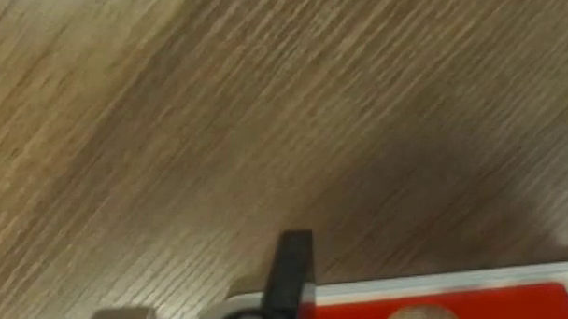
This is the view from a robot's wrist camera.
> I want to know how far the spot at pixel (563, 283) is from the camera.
236 millimetres
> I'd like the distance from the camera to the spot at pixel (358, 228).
248 millimetres
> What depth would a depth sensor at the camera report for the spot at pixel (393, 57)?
224 millimetres
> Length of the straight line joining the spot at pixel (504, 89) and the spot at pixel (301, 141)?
72 millimetres
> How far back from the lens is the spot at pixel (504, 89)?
223 millimetres
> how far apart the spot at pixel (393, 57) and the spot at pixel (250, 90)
49 millimetres
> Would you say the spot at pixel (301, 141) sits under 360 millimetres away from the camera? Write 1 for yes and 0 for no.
1
